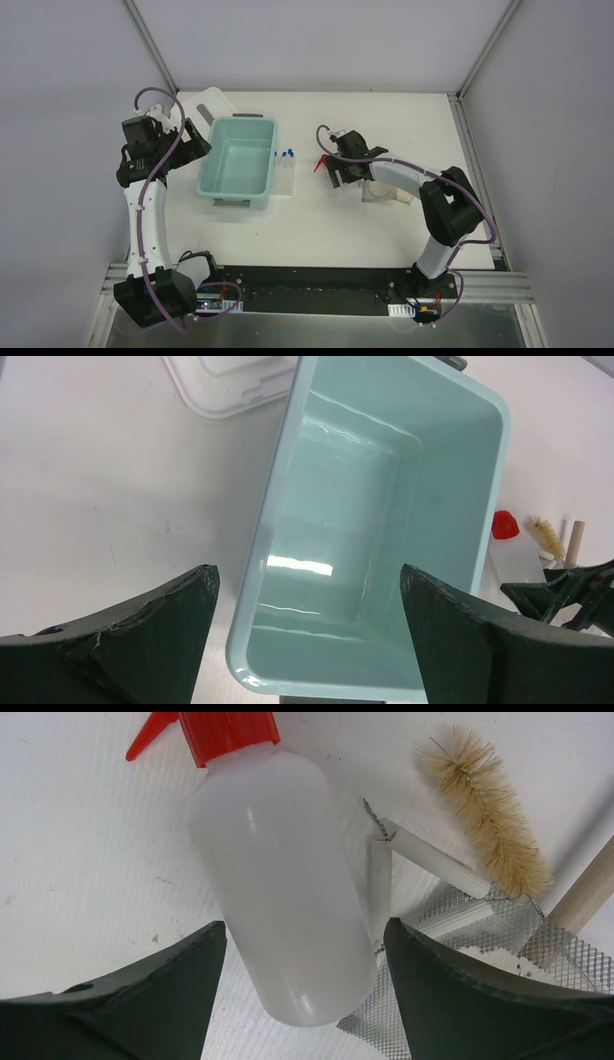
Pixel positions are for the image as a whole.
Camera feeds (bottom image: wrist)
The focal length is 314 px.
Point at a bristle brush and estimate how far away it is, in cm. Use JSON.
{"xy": [486, 806], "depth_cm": 14.3}
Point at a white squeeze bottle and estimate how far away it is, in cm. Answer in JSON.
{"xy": [282, 872], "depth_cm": 11.6}
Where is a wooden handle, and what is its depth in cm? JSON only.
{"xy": [579, 901], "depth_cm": 15.6}
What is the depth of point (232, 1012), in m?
0.196
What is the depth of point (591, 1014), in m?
0.045
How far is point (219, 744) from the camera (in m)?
0.108
